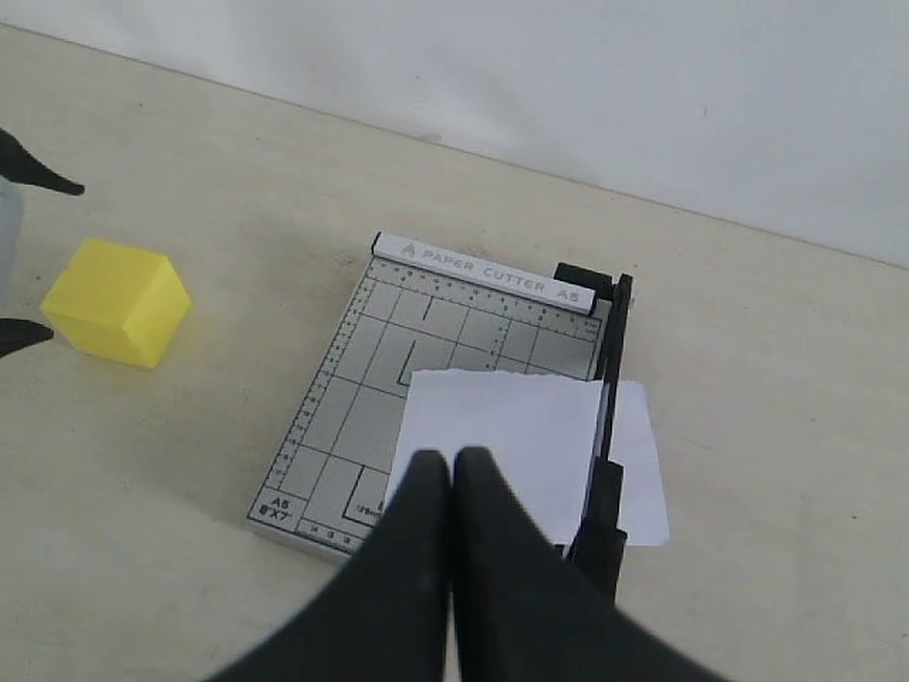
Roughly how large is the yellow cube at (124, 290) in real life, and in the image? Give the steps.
True size ≈ 8.4 cm
Edges: (88, 353), (147, 251)
Size in pixels = √((147 − 88)² + (353 − 251)²) = 118 px
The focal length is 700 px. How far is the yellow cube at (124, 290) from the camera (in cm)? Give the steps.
Distance from the camera = focal length × true size / size in pixels = 700 × 8.4 / 118 = 49.8 cm
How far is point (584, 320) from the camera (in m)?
0.489
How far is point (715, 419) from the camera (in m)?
0.489
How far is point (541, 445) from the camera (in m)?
0.439
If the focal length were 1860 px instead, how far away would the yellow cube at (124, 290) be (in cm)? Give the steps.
Distance from the camera = focal length × true size / size in pixels = 1860 × 8.4 / 118 = 132.4 cm
